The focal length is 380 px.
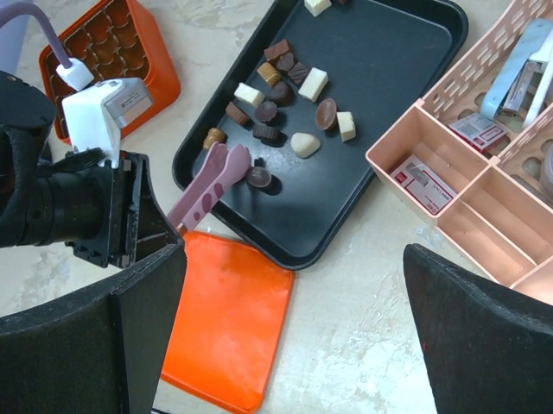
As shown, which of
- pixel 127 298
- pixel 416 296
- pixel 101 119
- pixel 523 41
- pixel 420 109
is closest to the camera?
pixel 127 298

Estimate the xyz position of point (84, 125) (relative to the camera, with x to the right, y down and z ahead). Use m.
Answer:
(-0.154, -0.065, 0.309)

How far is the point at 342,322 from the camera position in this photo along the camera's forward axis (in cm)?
39.8

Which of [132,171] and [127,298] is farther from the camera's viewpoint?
[132,171]

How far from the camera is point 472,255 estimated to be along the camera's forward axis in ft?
1.151

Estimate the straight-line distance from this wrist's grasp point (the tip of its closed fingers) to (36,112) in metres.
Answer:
0.183

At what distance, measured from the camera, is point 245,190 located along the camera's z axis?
0.478 metres

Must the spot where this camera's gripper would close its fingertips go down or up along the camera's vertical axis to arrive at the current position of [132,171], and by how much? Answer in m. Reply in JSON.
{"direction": "up", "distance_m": 0.048}

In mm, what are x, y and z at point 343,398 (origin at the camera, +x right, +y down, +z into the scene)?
(70, 200, 383)

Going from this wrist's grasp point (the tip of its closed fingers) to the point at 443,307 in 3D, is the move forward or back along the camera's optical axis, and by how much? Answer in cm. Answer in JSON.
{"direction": "back", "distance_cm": 4.3}

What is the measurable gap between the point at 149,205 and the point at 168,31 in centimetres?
36.5

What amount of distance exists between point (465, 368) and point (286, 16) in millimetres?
504

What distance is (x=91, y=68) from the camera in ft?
1.912

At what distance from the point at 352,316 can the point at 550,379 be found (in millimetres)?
347

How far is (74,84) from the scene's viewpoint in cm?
31.7

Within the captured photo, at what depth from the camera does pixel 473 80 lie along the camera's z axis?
0.367 meters

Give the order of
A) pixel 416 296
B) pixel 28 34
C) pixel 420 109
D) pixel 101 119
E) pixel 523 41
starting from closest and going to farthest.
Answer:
pixel 416 296 < pixel 101 119 < pixel 420 109 < pixel 523 41 < pixel 28 34

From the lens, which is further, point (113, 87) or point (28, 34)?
point (28, 34)

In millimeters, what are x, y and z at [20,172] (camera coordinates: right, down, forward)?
(-156, -21, 236)

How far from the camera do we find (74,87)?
0.319m

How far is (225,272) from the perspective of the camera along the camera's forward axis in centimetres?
46.4

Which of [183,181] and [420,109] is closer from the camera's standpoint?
[420,109]

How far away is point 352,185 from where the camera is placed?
421 mm

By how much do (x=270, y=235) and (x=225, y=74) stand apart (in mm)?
240

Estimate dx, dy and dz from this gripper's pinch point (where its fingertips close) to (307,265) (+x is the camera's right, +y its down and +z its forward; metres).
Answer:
(0.027, 0.045, 0.253)

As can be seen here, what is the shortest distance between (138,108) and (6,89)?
0.335 ft

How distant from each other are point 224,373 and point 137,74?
418 millimetres
